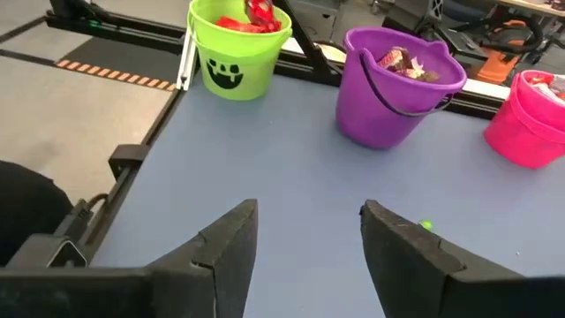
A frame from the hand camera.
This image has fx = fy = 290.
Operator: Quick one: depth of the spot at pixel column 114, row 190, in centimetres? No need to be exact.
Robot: 30 cm.
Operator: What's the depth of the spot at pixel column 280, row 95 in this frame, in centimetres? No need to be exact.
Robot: 49 cm.
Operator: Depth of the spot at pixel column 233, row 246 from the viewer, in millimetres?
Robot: 69 mm.
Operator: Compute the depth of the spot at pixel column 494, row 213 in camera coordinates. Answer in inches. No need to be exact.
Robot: 15 in.
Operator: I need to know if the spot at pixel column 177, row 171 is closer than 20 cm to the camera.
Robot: No.
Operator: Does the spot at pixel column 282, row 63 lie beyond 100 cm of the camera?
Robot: No.
